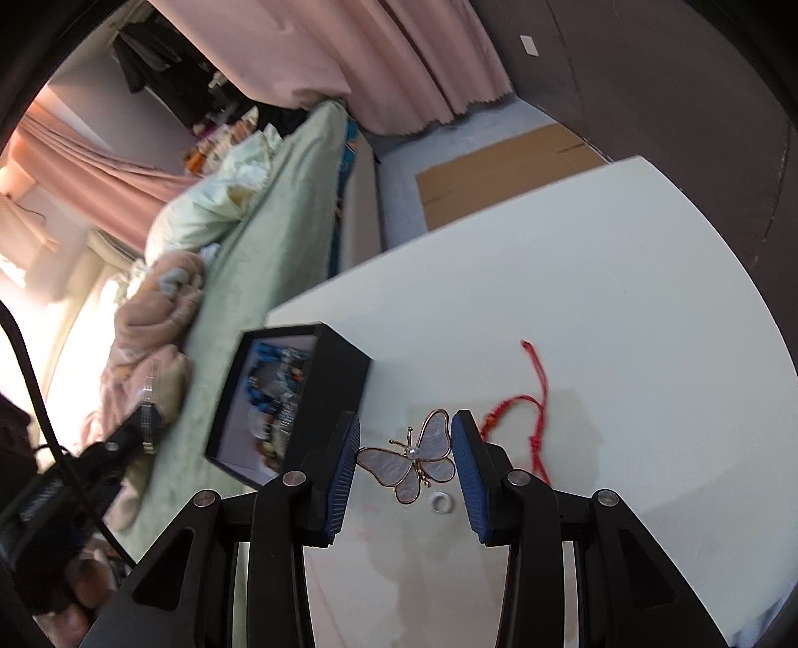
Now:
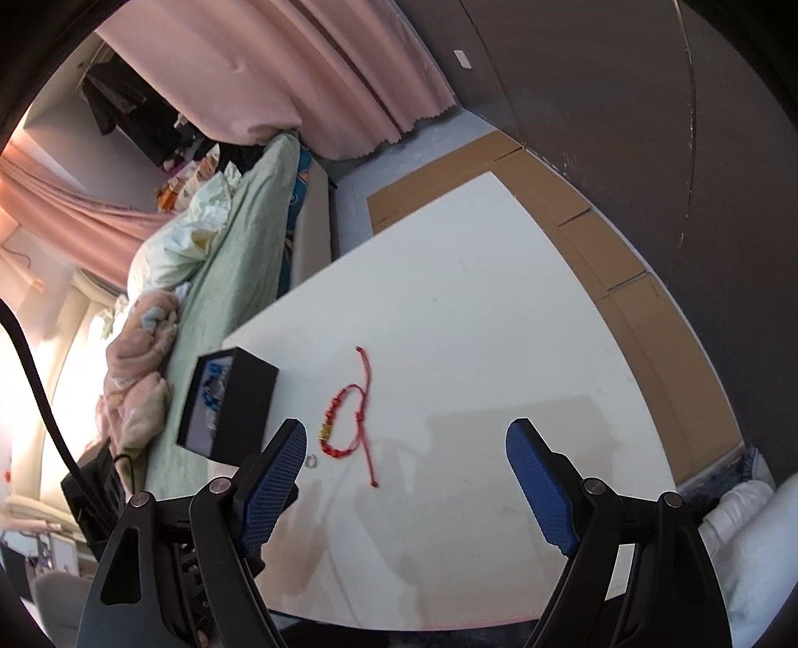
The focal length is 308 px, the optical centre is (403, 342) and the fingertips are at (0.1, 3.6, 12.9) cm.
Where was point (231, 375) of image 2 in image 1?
[314, 361]
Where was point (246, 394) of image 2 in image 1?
[328, 394]
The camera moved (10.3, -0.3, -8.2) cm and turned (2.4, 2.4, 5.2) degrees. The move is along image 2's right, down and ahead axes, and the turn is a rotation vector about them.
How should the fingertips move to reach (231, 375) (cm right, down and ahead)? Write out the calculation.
Match in image 1: (314, 361)
Lens distortion: too large to triangulate
Depth ≈ 26.0 cm
Right of the camera ≈ -16.4 cm
Down from the camera ≈ 3.1 cm
From the fingertips = (right, down, depth) − fingertips = (-16.4, 3.1, 26.0) − (0.1, 3.6, 12.9) = (-16.5, -0.5, 13.1) cm
Would closing now pinch that exact spot? no
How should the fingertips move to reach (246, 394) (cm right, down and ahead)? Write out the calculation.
Match in image 1: (328, 394)
Lens distortion: too large to triangulate
Depth ≈ 27.1 cm
Right of the camera ≈ -15.3 cm
Down from the camera ≈ 5.0 cm
From the fingertips = (right, down, depth) − fingertips = (-15.3, 5.0, 27.1) − (0.1, 3.6, 12.9) = (-15.4, 1.4, 14.2) cm
Would closing now pinch that exact spot? no
